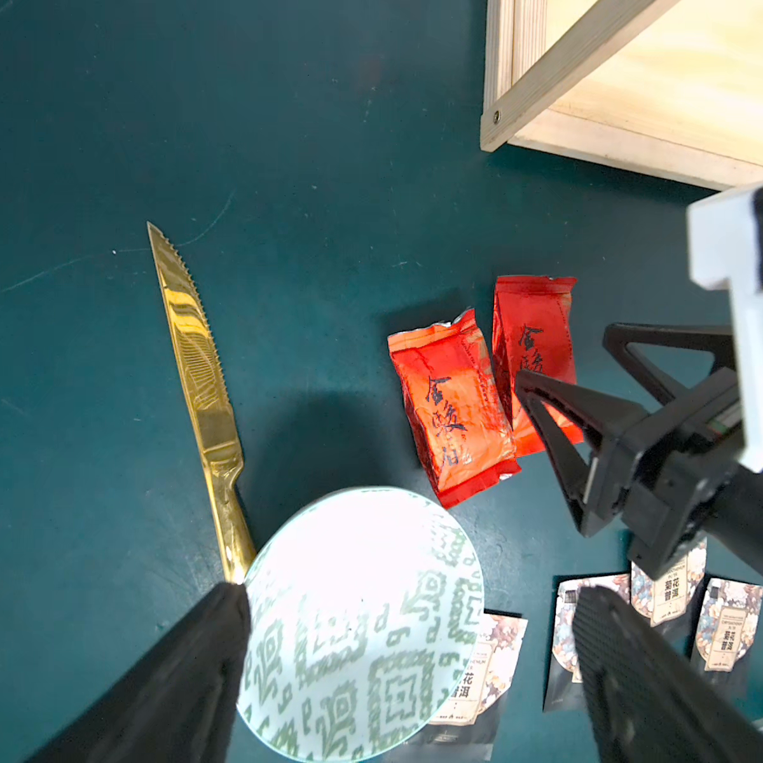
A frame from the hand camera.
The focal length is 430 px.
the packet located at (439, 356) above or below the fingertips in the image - above
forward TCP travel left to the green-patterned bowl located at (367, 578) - 0.10 m
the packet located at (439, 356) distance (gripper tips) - 0.15 m
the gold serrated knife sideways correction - 0.10 m to the left
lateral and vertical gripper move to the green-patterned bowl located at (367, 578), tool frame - 0.03 m to the left and 0.12 m down
